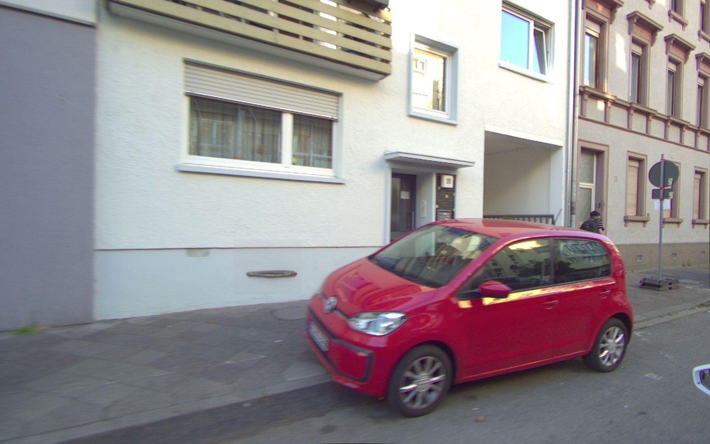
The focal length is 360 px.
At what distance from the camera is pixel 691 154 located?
44.5 feet

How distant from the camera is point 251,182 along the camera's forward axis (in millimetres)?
5499

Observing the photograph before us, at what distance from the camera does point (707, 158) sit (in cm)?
1443

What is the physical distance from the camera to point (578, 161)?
1046 cm

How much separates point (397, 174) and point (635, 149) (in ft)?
29.6

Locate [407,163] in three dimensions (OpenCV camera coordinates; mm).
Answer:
(950, -1122, 6950)

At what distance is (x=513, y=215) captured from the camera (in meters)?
10.5

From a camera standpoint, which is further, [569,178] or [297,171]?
[569,178]

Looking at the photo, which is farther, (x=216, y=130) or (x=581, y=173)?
(x=581, y=173)

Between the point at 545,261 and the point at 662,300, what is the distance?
5741 millimetres

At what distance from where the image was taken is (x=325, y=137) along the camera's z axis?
6.68m

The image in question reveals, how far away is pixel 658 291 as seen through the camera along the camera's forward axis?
26.1 feet

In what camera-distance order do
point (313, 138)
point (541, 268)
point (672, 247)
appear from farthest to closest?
point (672, 247)
point (313, 138)
point (541, 268)

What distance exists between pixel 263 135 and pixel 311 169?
0.95 m

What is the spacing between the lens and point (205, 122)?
558 centimetres

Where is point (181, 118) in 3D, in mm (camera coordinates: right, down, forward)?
(-2489, -1444, 5146)

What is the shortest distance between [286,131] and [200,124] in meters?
1.29

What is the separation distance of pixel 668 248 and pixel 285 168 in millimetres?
13715

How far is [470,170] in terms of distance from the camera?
7.82 meters

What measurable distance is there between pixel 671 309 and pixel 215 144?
27.8 feet

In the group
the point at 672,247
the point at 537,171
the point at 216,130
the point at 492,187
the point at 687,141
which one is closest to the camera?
the point at 216,130

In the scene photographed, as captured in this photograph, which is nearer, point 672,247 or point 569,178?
point 569,178

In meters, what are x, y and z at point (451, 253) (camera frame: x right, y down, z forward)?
(1.21, 0.36, 4.71)
